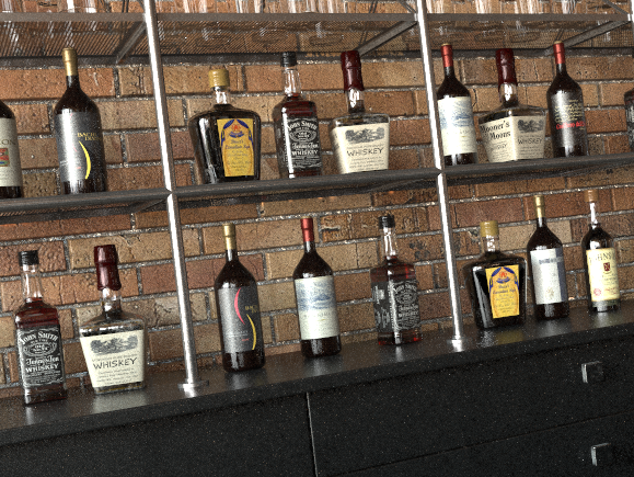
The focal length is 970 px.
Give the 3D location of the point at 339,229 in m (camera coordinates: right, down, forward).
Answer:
(0.06, -0.02, 2.30)

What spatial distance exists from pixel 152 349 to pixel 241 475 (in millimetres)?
526

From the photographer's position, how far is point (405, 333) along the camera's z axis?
82.1 inches

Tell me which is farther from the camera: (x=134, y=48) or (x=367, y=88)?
(x=367, y=88)

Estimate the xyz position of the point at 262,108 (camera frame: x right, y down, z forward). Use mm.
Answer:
(-125, -300, 2258)

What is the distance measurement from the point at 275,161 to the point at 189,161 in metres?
0.19

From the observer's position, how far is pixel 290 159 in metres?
2.02

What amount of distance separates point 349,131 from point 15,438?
3.00 ft

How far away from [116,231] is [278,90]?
498mm

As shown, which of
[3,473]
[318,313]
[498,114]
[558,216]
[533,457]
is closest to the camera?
[3,473]

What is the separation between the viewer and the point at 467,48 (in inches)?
96.1

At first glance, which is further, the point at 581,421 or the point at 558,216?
the point at 558,216

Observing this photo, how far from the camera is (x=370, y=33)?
217 centimetres

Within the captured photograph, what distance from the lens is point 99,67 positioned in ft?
7.05

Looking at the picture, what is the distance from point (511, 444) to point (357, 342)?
0.51 m

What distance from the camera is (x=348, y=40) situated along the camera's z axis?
2.21 m

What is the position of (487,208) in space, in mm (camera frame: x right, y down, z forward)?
(437, -76, 2460)

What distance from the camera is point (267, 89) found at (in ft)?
7.45

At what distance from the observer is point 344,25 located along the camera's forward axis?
2.07 metres

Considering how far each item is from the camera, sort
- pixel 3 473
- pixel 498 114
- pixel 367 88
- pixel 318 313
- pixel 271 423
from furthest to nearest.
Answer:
pixel 367 88 > pixel 498 114 > pixel 318 313 > pixel 271 423 > pixel 3 473

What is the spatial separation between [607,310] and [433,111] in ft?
2.28

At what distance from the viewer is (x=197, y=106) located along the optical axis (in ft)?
7.23

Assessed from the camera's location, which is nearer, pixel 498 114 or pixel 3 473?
pixel 3 473
